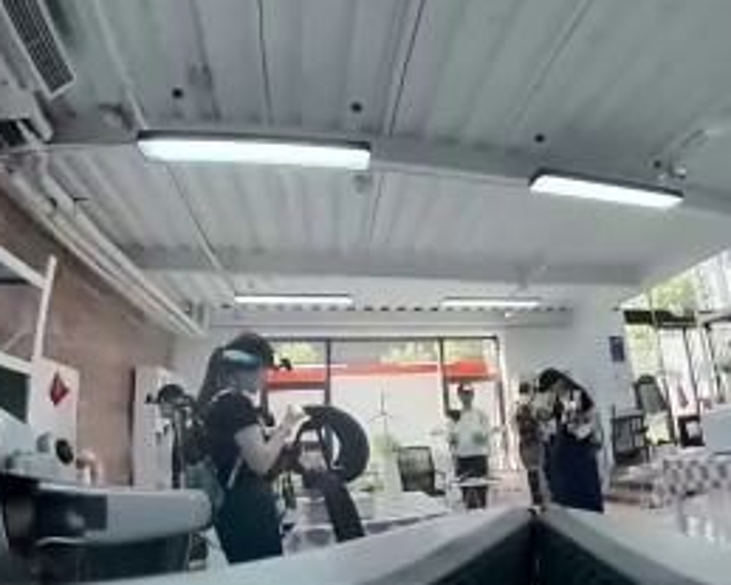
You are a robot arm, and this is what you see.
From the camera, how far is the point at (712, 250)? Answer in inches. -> 129 inches
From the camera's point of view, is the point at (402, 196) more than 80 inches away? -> yep
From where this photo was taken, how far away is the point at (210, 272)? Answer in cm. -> 439 centimetres
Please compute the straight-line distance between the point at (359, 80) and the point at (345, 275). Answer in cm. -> 235 centimetres
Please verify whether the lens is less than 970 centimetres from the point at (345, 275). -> yep
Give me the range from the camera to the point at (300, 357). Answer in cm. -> 515 centimetres
